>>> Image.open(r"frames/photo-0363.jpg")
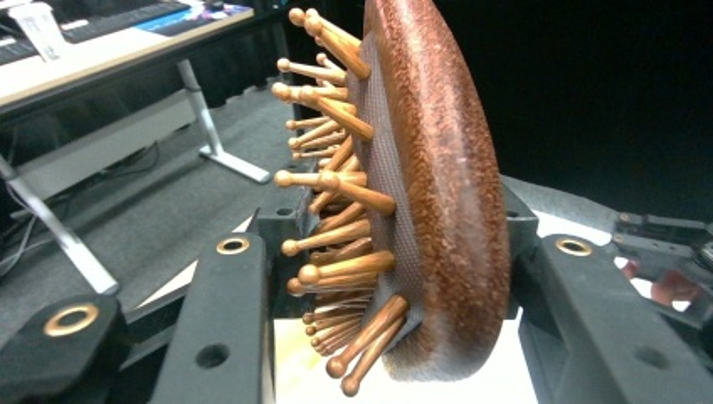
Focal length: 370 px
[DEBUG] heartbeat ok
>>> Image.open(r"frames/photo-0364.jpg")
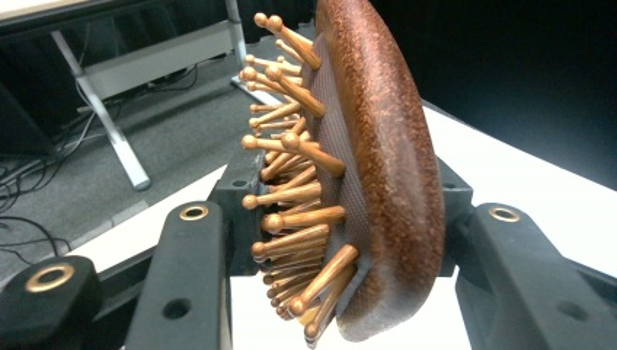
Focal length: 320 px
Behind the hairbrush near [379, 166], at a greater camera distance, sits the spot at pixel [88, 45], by 1.41 meters.
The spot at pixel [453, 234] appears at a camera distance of 0.09 meters.
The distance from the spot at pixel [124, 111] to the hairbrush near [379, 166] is 2.05 meters.
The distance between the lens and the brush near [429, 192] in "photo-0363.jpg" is 0.07 meters.
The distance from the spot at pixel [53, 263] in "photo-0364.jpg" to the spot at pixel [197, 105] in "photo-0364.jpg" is 1.87 meters.
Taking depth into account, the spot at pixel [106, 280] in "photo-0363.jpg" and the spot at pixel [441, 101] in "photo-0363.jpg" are 1.59 meters apart.
